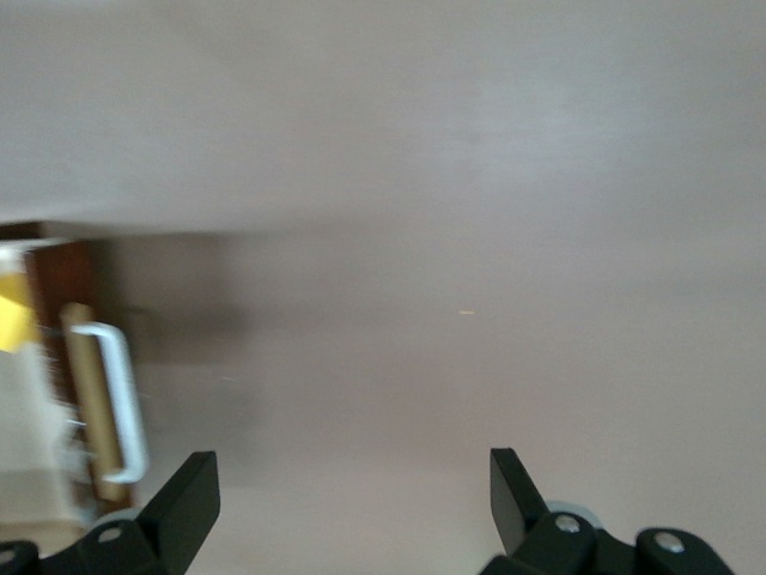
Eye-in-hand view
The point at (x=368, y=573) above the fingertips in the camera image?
no

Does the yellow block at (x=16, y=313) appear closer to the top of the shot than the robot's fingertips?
yes

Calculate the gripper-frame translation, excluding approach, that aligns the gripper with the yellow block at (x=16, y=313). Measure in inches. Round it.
13 left and 0 up

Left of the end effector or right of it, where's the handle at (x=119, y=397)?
left

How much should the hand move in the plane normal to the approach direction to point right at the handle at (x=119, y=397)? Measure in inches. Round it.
10 left and 3 down

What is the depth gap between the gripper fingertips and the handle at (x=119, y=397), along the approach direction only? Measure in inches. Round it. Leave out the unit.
11

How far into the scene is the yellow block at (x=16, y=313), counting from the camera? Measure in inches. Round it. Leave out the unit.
16

